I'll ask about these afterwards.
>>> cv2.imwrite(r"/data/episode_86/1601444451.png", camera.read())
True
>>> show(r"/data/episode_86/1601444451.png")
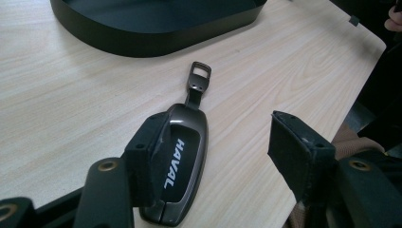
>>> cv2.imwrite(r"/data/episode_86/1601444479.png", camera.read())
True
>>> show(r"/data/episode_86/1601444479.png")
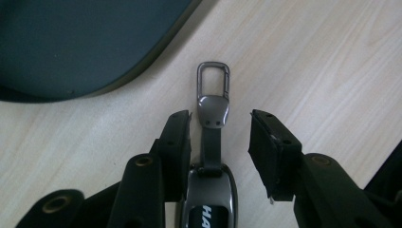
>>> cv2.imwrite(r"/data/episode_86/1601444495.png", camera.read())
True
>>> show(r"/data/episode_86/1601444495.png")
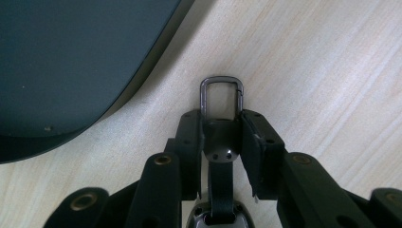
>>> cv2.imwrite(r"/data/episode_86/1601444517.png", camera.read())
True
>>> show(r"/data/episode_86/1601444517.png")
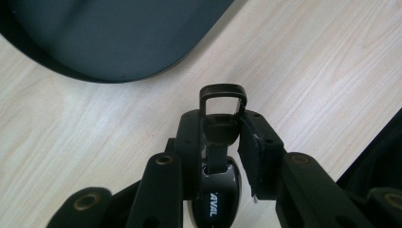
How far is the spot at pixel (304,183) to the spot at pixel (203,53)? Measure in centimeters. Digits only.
12.7
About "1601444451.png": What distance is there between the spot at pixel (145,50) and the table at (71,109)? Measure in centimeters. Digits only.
8.3
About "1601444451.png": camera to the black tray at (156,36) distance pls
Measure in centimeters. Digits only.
18.5
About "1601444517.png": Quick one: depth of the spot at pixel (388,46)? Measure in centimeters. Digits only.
18.1
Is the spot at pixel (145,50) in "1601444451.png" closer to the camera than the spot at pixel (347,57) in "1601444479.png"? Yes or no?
no
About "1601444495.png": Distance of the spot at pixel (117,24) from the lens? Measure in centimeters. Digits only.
9.6
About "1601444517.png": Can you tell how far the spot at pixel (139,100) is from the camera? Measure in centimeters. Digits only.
16.4
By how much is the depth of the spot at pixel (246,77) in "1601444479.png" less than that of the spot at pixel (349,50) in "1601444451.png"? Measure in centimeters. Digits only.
22.9
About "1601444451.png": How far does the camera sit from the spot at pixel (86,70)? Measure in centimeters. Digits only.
17.3
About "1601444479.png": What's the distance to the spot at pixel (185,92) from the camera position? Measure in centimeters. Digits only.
13.5
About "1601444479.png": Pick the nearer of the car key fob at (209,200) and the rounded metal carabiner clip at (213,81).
car key fob
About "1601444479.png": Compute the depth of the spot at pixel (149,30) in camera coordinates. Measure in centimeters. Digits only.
12.8
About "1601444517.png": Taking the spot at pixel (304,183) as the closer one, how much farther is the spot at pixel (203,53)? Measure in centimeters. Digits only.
10.3
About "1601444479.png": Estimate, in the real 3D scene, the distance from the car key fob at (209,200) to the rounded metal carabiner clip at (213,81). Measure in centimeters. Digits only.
7.3
